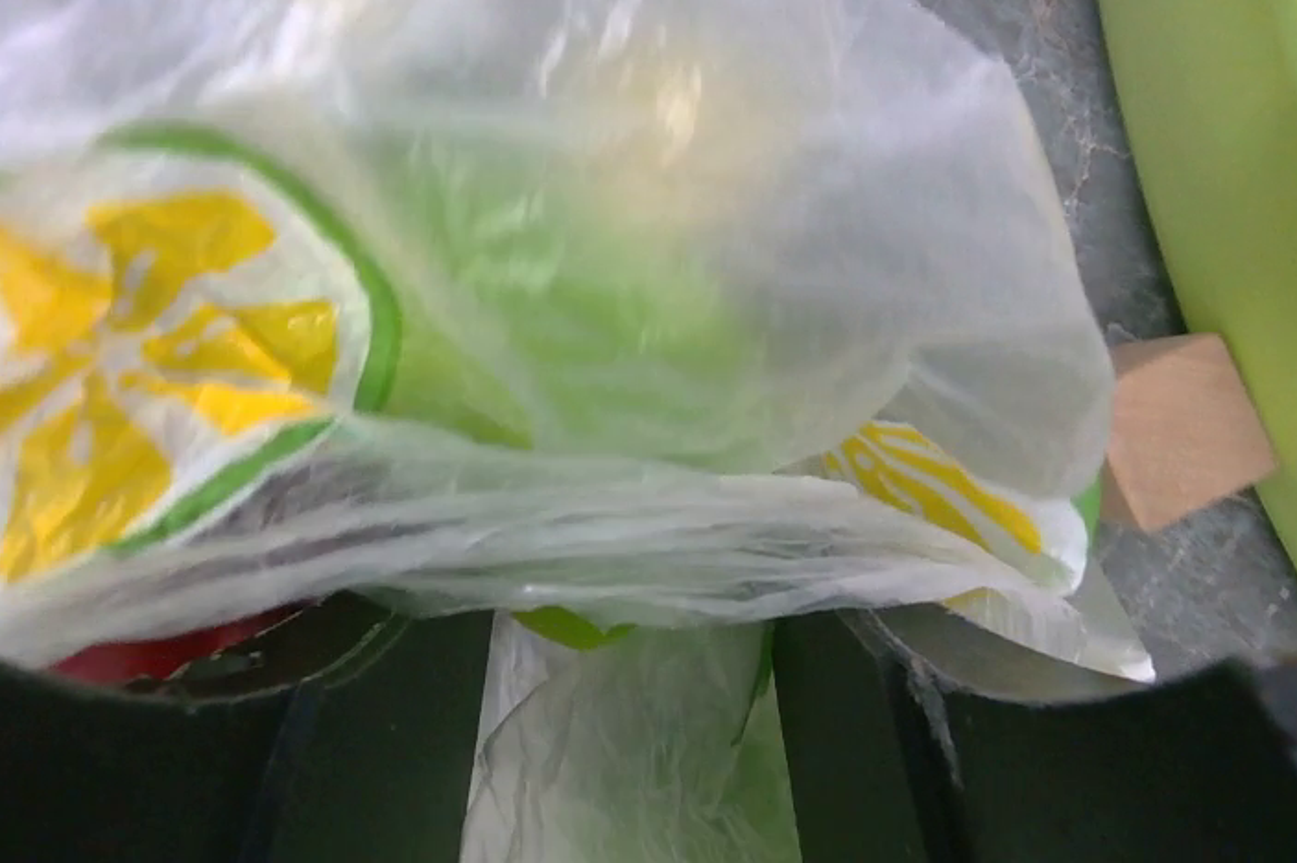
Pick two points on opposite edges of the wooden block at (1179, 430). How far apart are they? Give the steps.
True size: about 3.5 cm
Edge pixels: (1163, 337), (1193, 512)
Size in pixels = sqrt((1193 - 1163)^2 + (512 - 337)^2) = 178 px
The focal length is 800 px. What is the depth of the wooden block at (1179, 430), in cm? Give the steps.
Depth = focal length * true size / size in pixels = 800 * 3.5 / 178 = 15.7 cm
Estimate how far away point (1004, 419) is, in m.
0.103
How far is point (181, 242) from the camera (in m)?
0.083
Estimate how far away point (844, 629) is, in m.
0.092
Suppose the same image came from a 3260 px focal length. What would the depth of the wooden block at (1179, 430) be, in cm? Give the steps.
Depth = focal length * true size / size in pixels = 3260 * 3.5 / 178 = 64.1 cm
